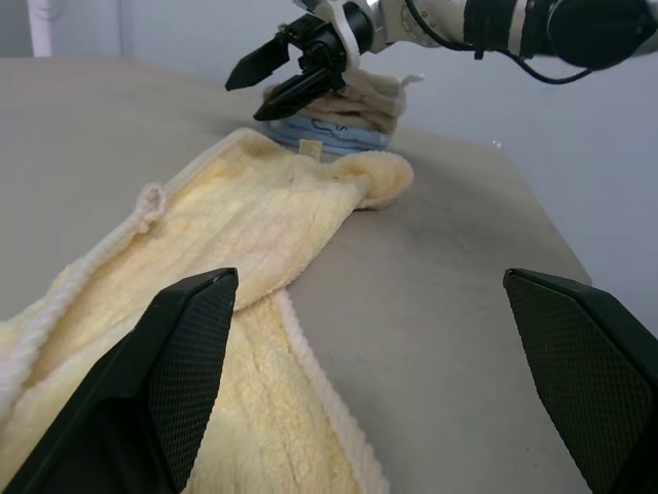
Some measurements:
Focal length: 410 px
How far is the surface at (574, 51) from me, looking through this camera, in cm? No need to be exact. The surface at (574, 51) has a depth from the camera of 29 centimetres.
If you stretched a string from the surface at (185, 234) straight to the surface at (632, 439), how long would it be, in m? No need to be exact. A string stretched from the surface at (185, 234) to the surface at (632, 439) would measure 0.23 metres.
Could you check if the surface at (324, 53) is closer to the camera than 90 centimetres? yes
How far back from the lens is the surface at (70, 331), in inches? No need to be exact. Relative to the camera, the surface at (70, 331) sits at a depth of 7 inches.
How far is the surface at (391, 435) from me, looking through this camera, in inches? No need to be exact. The z-distance from the camera to the surface at (391, 435) is 6 inches.
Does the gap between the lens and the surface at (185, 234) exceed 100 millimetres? yes
